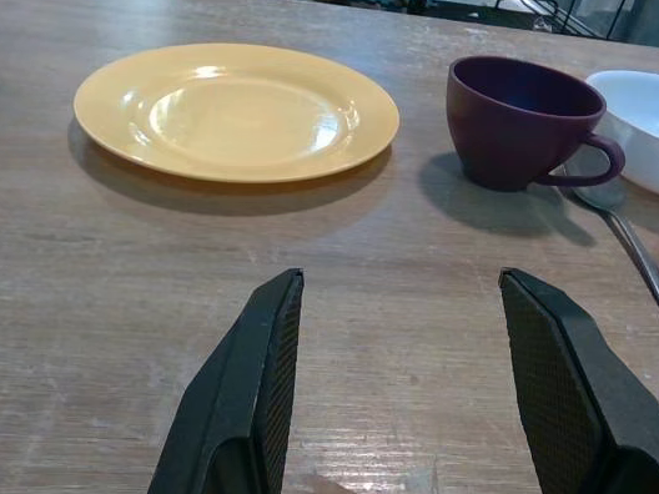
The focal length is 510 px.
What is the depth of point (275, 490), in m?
0.078
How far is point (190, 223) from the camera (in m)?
0.256
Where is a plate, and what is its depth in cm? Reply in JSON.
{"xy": [206, 112], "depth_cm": 34.6}
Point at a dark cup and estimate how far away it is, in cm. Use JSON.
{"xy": [519, 116], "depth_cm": 27.1}
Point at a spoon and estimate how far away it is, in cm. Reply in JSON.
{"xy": [605, 197], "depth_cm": 32.4}
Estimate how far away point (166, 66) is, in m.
0.378
